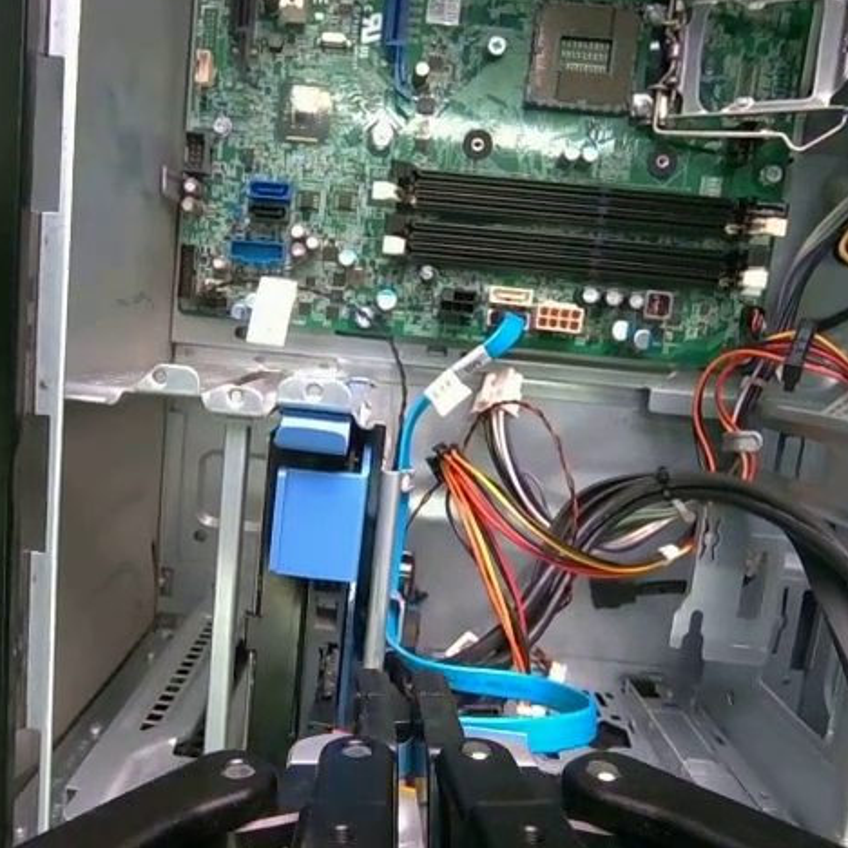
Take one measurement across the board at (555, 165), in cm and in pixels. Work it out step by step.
Physical size: about 23.3 cm
Edge pixels: (202, 141), (782, 181)
Size in the image = sqrt((782 - 202)^2 + (181 - 141)^2) = 581 px
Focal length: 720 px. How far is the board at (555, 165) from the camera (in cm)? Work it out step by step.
Depth = focal length * physical size / size in the image = 720 * 23.3 / 581 = 28.9 cm
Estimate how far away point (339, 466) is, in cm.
17.0
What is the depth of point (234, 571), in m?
0.175
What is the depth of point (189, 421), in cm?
32.4
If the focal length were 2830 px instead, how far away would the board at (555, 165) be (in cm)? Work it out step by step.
Depth = focal length * physical size / size in the image = 2830 * 23.3 / 581 = 113.5 cm
